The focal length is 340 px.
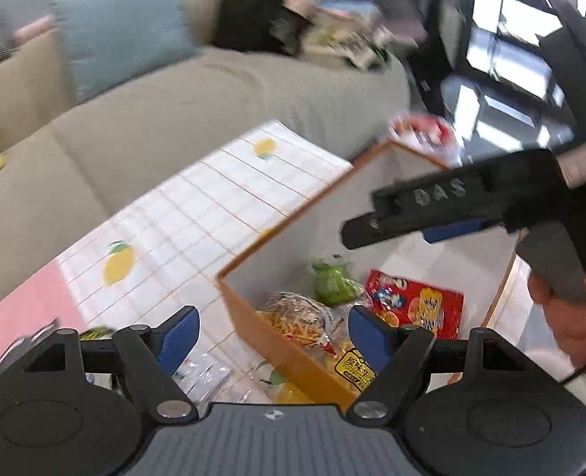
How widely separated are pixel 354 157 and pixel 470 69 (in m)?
1.478

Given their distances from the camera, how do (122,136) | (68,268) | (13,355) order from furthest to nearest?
(122,136)
(68,268)
(13,355)

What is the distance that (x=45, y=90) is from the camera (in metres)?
0.792

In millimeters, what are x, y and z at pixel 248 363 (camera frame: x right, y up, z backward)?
(-47, -136, -343)

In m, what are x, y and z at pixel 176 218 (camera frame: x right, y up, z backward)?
(-0.180, 0.030, -0.494)

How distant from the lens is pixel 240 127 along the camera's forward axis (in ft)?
2.203

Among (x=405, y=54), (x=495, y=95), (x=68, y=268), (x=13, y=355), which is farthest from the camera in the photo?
(x=495, y=95)

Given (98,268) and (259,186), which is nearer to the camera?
(98,268)

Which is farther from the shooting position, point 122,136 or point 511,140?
point 511,140

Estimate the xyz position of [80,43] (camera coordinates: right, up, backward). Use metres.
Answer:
(-0.644, 0.598, -0.743)

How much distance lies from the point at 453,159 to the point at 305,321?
812mm

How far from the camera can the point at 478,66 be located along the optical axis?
1688 mm

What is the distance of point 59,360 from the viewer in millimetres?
73

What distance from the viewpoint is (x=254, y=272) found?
1.076 feet

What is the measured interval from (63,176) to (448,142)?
41.40 inches

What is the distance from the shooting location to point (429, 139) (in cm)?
96.2

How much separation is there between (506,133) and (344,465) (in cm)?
230.6

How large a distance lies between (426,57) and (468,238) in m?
0.981

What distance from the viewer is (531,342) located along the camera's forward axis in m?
0.349

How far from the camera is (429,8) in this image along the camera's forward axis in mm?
962

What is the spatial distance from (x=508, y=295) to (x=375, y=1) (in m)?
1.116

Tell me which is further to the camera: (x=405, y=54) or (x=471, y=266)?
(x=405, y=54)

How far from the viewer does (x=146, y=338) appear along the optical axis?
0.094m
